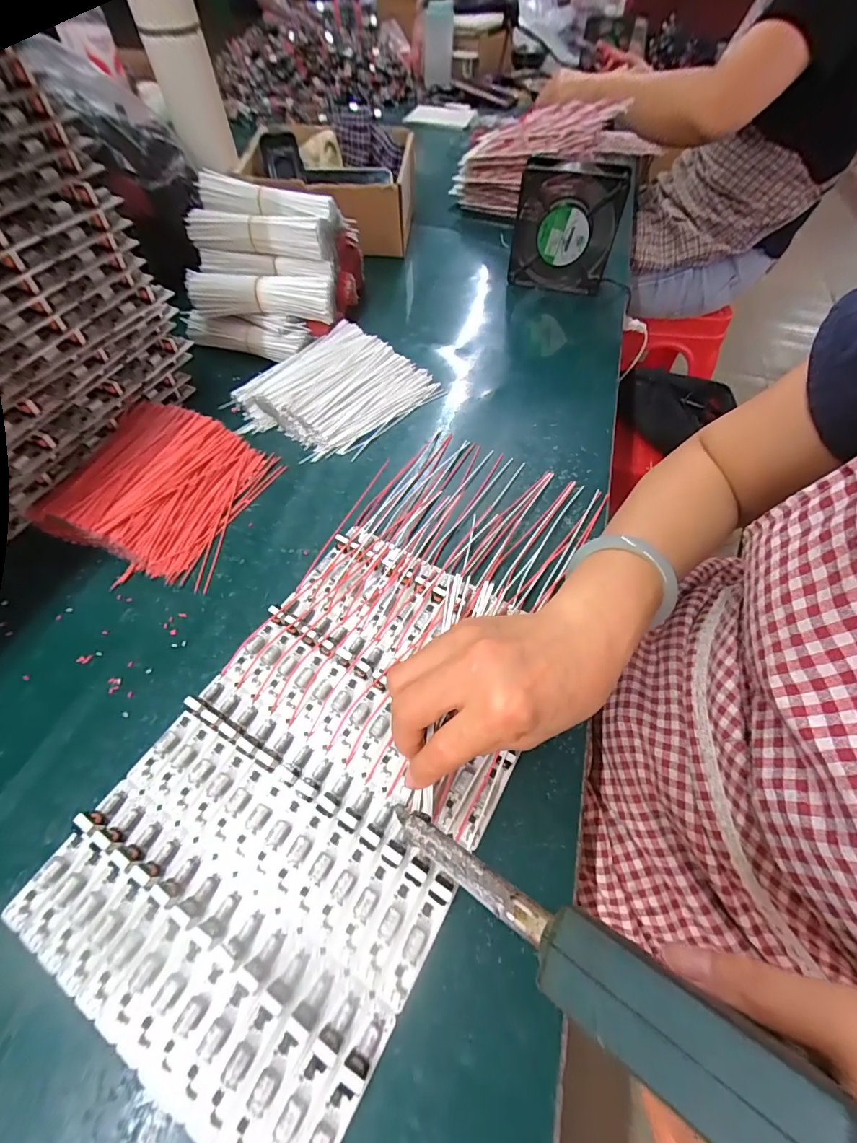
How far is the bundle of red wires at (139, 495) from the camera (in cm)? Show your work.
Edges: (221, 423), (116, 584)
Real size: about 16.5 cm
Size in the image = sqrt((221 - 116)^2 + (584 - 423)^2) = 192 px
Focal length: about 430 px
Depth = focal length * real size / size in the image = 430 * 16.5 / 192 = 37.0 cm
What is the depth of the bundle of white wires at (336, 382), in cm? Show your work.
Edges: (241, 432), (382, 341)
Real size: about 17.3 cm
Size in the image = sqrt((382 - 241)^2 + (432 - 341)^2) = 168 px
Depth = focal length * real size / size in the image = 430 * 17.3 / 168 = 44.3 cm
